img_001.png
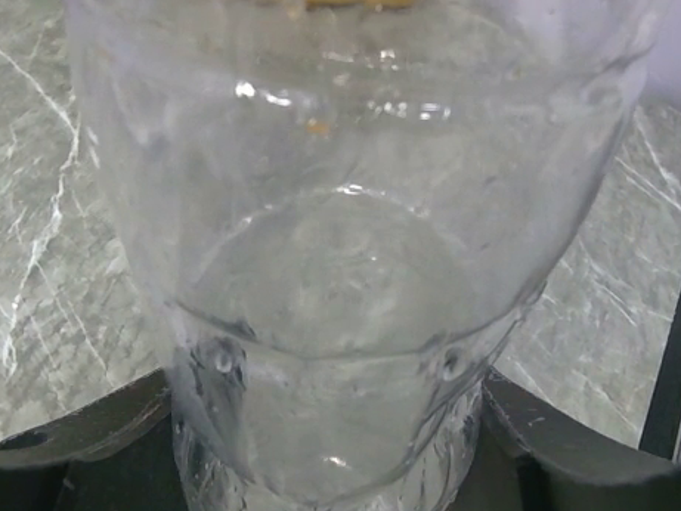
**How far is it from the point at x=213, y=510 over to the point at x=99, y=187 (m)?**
0.295 m

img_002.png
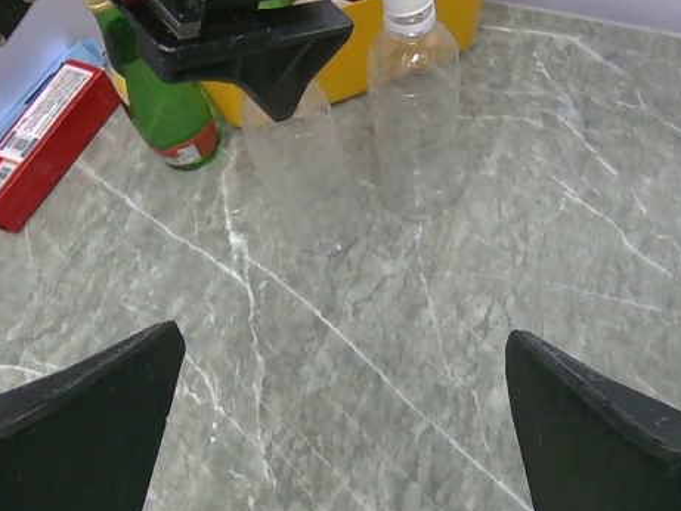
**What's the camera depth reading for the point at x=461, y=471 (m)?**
0.397 m

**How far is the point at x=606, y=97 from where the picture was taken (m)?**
0.544 m

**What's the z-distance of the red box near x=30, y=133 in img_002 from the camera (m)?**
0.568 m

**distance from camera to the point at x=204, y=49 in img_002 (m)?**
0.230 m

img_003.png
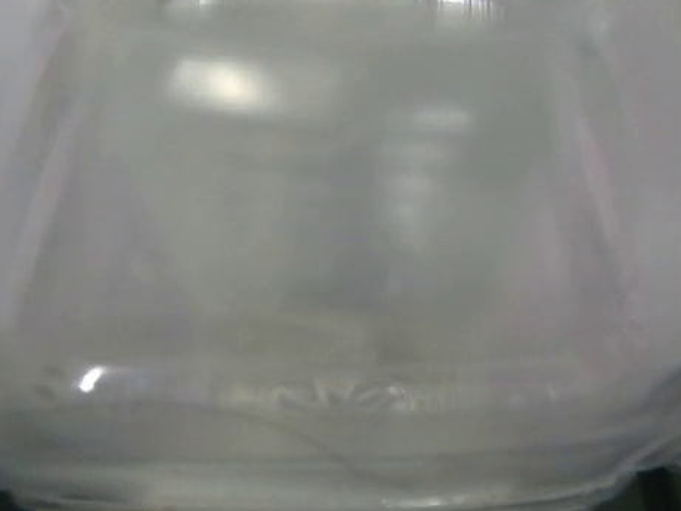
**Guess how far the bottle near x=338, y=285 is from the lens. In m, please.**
0.226 m

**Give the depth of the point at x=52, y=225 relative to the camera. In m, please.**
0.241 m

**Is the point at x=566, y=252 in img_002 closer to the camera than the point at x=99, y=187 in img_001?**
no

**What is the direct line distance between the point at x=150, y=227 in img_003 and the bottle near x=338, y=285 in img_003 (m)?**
0.083 m

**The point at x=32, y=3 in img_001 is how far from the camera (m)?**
0.442 m

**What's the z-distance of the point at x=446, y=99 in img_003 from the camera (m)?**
0.276 m

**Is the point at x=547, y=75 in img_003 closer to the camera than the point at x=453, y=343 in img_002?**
yes

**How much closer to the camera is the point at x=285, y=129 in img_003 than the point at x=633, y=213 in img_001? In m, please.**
0.181 m

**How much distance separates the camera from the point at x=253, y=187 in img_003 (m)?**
0.254 m

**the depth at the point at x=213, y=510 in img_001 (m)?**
0.103 m

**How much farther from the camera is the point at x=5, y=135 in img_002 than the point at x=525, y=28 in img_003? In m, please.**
0.287 m

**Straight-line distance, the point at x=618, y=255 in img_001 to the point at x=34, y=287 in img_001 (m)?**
0.383 m

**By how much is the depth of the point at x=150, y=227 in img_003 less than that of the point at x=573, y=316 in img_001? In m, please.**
0.135 m

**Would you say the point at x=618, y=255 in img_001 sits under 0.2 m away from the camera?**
no

